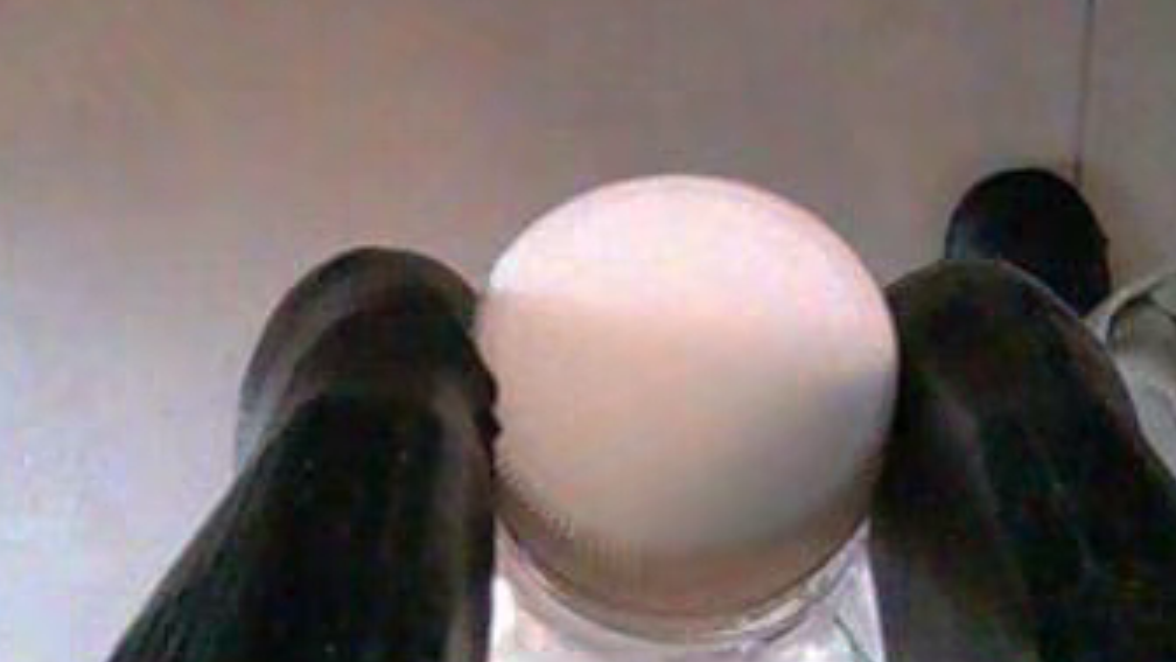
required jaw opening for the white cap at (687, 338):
24 mm
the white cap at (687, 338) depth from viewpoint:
89 mm
